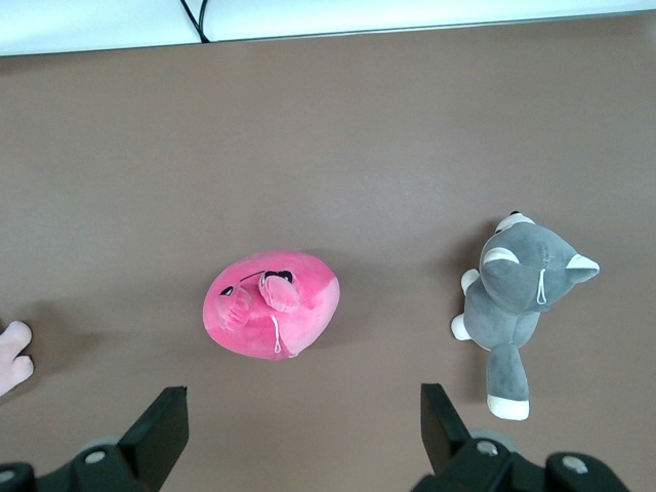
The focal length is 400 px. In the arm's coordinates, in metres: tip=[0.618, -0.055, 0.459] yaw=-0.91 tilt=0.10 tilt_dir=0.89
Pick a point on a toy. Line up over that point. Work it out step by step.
Toy: at (270, 304)
Going straight down, the gripper lands at: (326, 289)
Error right in the picture ≈ -0.064 m
Error up in the picture ≈ -0.010 m
Picture right, in the arm's axes = (cos(yaw), sin(yaw)) = (cos(-0.91), sin(-0.91)) = (0.614, -0.790)
Picture up, in the arm's axes = (-sin(yaw), cos(yaw)) = (0.790, 0.614)
Move = error right × picture right + error up × picture up = -0.064 × (0.614, -0.790) + (-0.010) × (0.790, 0.614) = (-0.047, 0.044) m
Target = tip + move = (0.618, -0.055) + (-0.047, 0.044) = (0.571, -0.011) m
Length of the move = √((-0.047)² + 0.044²) = 0.064 m
Lined up before moving (within 0.02 m)? 0.064 ≥ 0.02, so no
